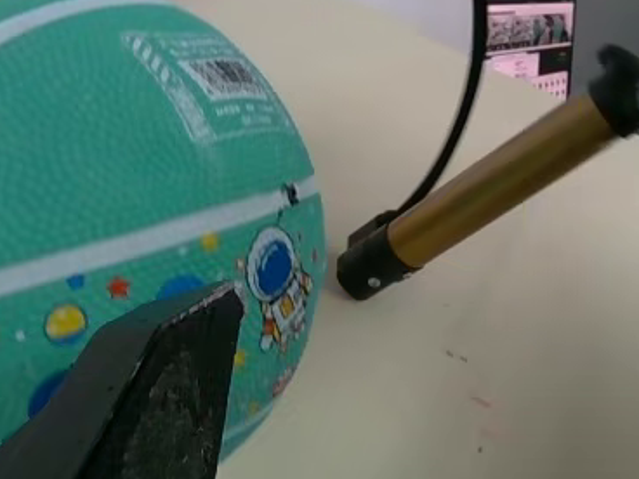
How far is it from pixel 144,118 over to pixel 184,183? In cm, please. 1.7 centimeters
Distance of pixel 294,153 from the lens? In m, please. 0.197 meters
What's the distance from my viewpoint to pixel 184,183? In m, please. 0.160 meters
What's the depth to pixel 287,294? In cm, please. 18.9 centimeters
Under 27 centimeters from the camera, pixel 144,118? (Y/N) Y
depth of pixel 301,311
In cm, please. 19.8 centimeters
